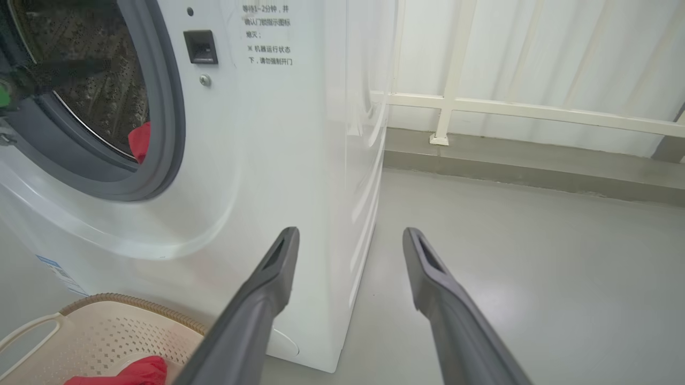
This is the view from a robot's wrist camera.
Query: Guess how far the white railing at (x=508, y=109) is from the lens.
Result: Its depth is about 86.1 cm.
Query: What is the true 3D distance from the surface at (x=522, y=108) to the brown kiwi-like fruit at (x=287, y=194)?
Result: I can't tell, because I don't see any brown kiwi-like fruit.
